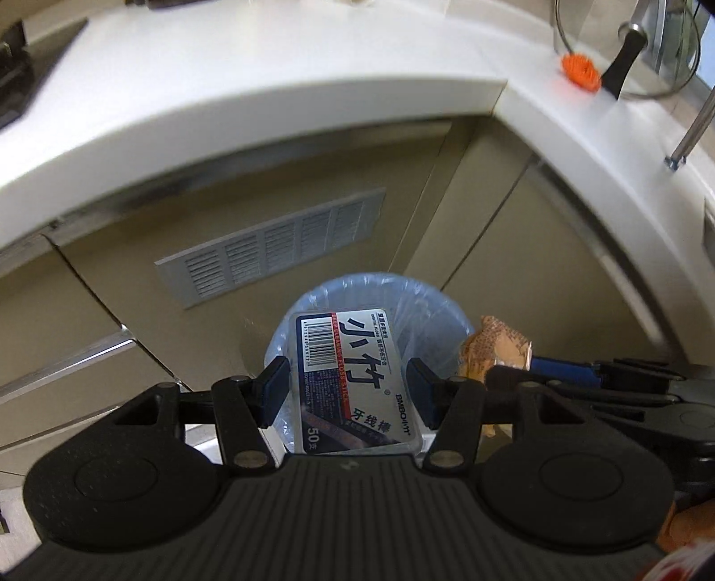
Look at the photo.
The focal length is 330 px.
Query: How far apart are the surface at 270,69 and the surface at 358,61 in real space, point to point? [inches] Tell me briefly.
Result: distance from the surface at 270,69 to the surface at 358,61 is roughly 2.4 inches
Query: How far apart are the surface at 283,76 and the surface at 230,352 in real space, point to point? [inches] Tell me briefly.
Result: distance from the surface at 283,76 to the surface at 230,352 is roughly 14.2 inches
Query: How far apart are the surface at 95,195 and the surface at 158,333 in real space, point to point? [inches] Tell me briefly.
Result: distance from the surface at 95,195 to the surface at 158,333 is roughly 8.0 inches
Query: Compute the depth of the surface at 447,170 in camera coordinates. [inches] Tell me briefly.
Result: The distance from the camera to the surface at 447,170 is 14.0 inches.
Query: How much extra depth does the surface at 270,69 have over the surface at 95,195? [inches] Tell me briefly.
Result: The difference in camera distance, the surface at 270,69 minus the surface at 95,195, is 1.0 inches.
